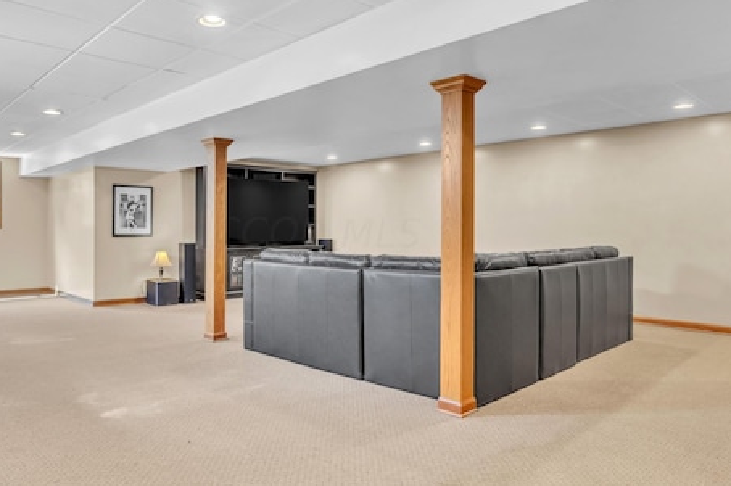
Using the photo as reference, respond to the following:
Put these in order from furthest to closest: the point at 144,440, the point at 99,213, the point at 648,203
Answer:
the point at 99,213 → the point at 648,203 → the point at 144,440

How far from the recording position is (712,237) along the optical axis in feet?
21.8

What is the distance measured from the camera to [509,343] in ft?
14.0

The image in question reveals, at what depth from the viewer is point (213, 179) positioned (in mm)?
6036

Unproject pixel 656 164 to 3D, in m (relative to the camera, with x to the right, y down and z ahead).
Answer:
(3.46, -0.94, 7.02)

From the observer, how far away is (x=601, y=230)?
746 centimetres

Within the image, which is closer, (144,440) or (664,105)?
(144,440)

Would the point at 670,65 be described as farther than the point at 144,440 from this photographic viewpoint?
Yes

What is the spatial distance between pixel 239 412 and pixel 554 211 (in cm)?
562

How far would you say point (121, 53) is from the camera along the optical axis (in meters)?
4.11

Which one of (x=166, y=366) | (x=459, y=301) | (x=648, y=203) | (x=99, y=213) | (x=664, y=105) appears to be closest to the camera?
(x=459, y=301)

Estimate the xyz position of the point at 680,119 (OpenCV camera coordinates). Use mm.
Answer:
(3626, -1436, 6798)

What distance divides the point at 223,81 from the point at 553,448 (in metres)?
3.75

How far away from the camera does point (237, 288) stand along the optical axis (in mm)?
9745

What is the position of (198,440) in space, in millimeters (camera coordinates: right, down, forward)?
(-972, 1144, 3185)

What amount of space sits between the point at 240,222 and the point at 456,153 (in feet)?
22.1

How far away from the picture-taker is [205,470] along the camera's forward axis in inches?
110

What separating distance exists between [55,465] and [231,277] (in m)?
6.97

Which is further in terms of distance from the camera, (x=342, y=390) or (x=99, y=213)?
(x=99, y=213)

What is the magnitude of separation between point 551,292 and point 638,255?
9.96 feet

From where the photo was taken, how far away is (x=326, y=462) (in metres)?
2.94

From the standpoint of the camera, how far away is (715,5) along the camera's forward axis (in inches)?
113

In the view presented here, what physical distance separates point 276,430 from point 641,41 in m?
3.17
